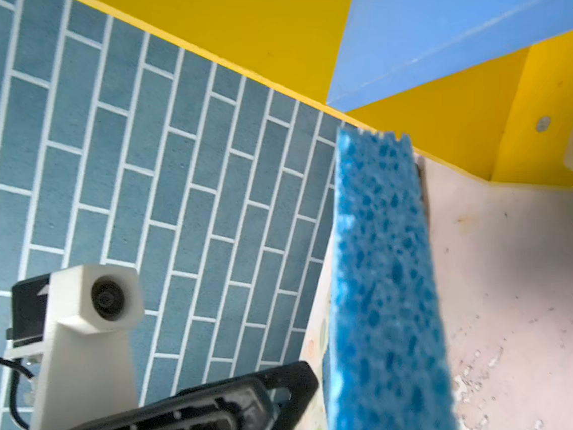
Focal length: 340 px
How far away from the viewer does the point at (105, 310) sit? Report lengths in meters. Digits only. 0.172
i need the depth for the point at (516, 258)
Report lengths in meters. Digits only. 0.202
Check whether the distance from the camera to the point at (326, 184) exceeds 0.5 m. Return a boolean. true
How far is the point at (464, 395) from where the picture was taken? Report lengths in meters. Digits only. 0.215
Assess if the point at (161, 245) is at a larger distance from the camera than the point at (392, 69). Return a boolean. true
